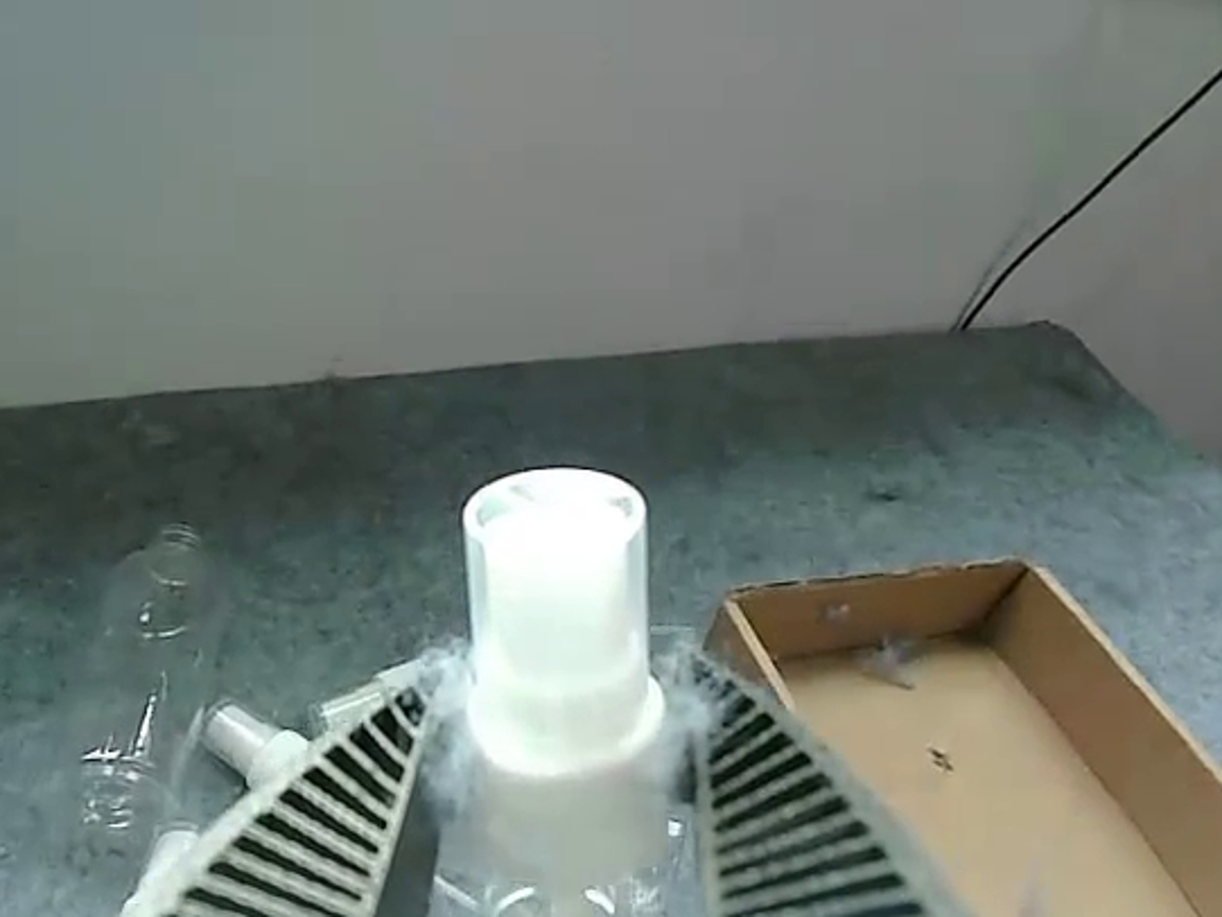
Operator: Would a 1.8 cm slot accommodate the small bottle located at 145,699 widthwise?
Options: No | Yes
Robot: No
Operator: How far does the cardboard box lie from the point of view of this shot?
Options: 165.9 cm | 79.4 cm | 18.2 cm | 38.0 cm
Robot: 38.0 cm
